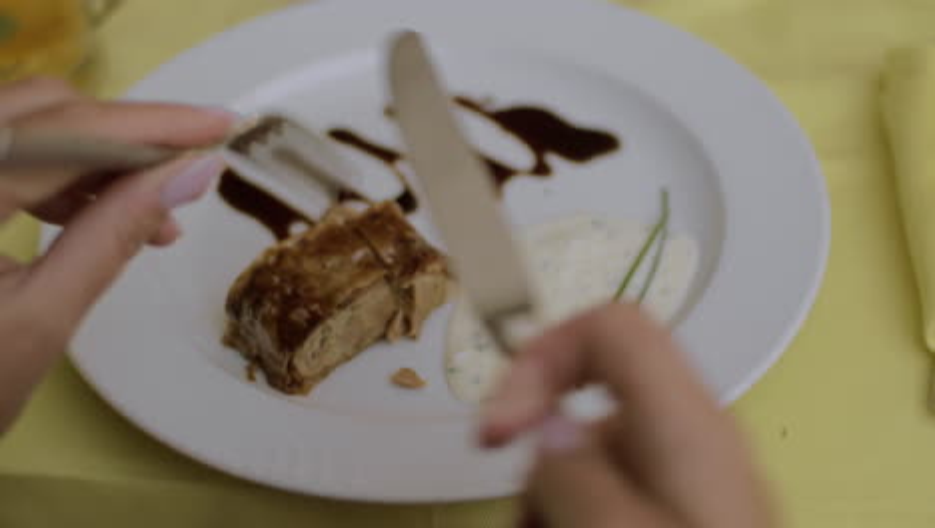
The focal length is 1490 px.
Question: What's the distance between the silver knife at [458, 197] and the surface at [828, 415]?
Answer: About 22.4 cm.

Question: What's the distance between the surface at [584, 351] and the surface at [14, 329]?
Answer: About 18.9 cm.

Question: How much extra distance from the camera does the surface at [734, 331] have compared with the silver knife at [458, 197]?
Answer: Depth difference is 15.8 cm.

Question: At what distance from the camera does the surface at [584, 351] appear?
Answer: Looks like 40.5 cm.

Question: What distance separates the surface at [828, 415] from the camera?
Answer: Roughly 58.2 cm from the viewpoint.

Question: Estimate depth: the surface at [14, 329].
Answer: It's 47.6 cm away.

